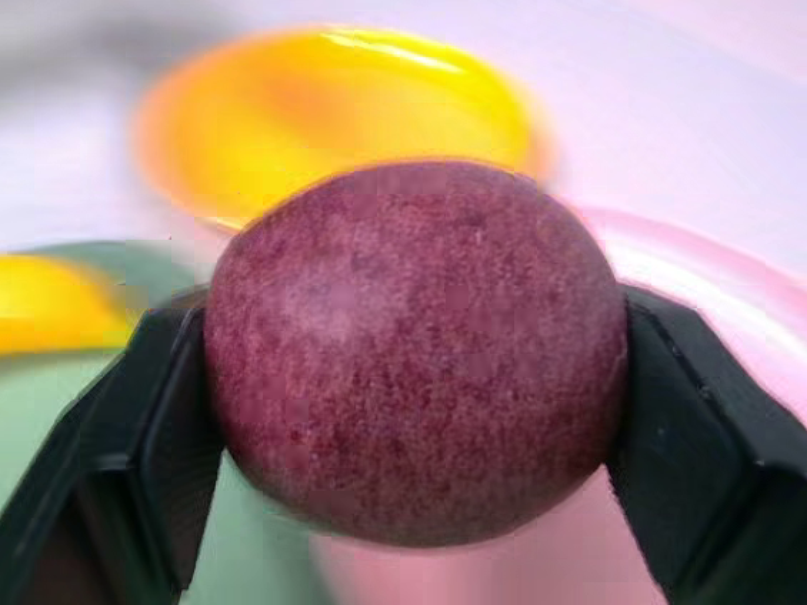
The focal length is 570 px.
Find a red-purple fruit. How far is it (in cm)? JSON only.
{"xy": [416, 326], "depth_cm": 6.6}
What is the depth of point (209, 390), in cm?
7.6
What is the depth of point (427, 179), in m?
0.08
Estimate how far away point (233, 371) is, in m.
0.07
